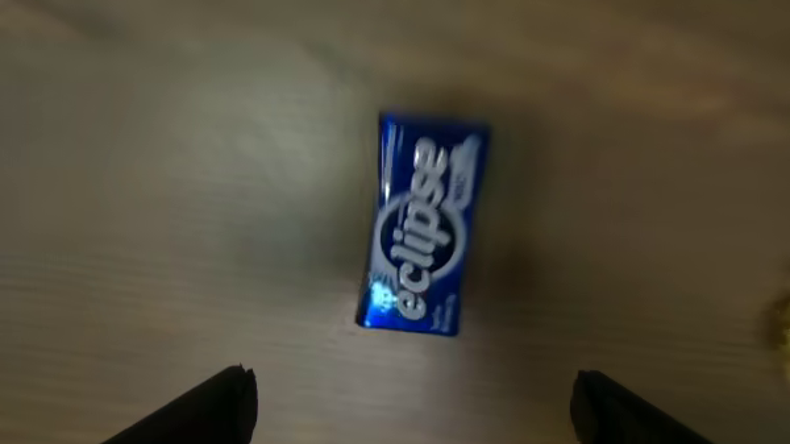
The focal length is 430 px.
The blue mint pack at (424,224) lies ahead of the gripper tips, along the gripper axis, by 58 millimeters.
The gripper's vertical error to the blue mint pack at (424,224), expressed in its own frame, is 9 millimeters up.
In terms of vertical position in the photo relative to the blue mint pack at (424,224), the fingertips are further down.
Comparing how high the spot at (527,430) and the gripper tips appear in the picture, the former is lower.
